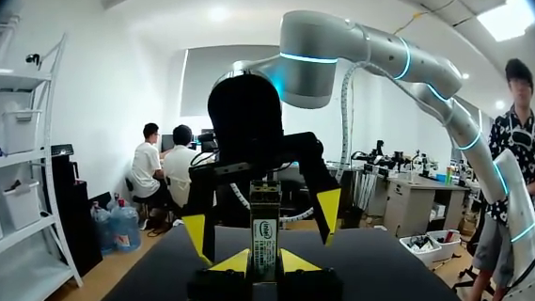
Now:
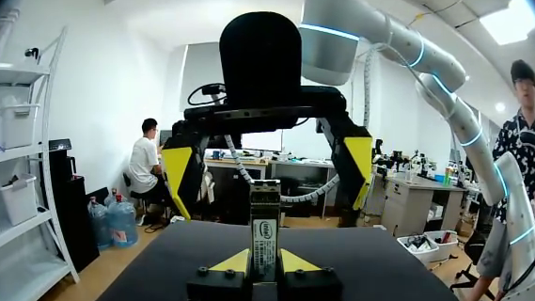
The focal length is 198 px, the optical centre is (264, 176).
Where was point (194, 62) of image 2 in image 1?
[194, 67]
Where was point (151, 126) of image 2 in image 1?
[153, 131]
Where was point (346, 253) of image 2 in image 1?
[346, 254]
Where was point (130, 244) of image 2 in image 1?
[133, 248]
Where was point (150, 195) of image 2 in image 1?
[153, 199]
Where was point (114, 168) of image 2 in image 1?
[116, 173]
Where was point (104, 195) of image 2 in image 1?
[107, 199]
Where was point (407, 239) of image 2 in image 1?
[410, 239]
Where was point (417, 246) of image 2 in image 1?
[420, 246]
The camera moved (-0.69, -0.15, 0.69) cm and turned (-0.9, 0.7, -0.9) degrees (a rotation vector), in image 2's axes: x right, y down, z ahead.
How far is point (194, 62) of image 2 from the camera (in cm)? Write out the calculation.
Same point in image 1: (194, 67)
Lens distortion: too large to triangulate
Depth by eye ≈ 267.2 cm
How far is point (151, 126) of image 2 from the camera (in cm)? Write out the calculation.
Same point in image 1: (153, 131)
Lens distortion: too large to triangulate
Depth by eye ≈ 193.5 cm
